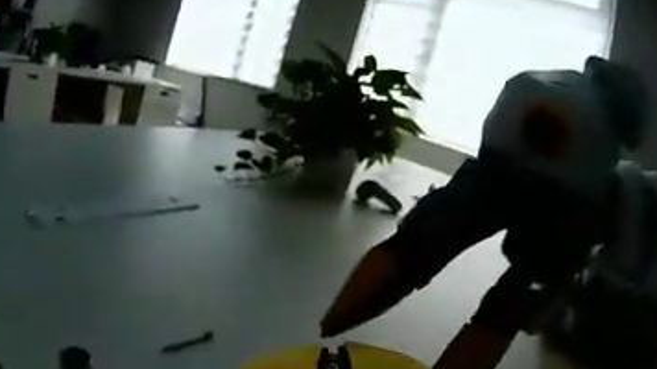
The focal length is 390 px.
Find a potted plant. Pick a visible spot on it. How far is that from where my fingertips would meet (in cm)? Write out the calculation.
Where the fingertips would meet: at (337, 357), depth: about 11.6 cm
Potted plant: at (338, 119), depth: about 93.8 cm
Ahead = object depth - fingertip depth = 93.8 - 11.6 = 82.2 cm
Right of the fingertips: about 2.5 cm
Down from the fingertips: about -19.1 cm
Distance = sqrt(ahead^2 + right^2 + down^2) = sqrt(82.2^2 + 2.5^2 + (-19.1)^2) = 84.4 cm
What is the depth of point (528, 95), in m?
0.167
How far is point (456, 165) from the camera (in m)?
2.451
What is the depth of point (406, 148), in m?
2.633
